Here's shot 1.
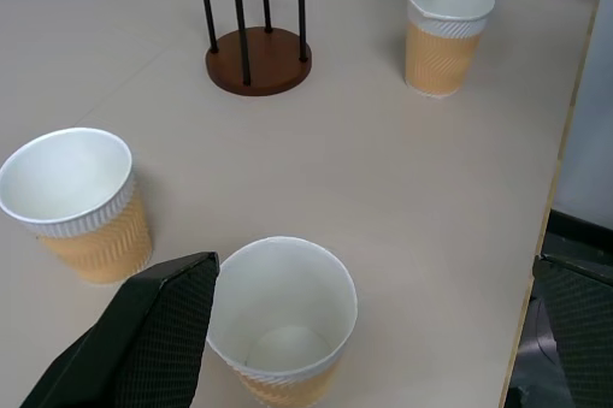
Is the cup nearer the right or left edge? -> left
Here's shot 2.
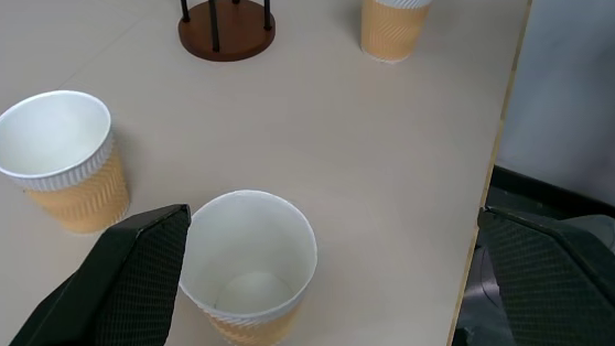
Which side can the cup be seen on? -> left
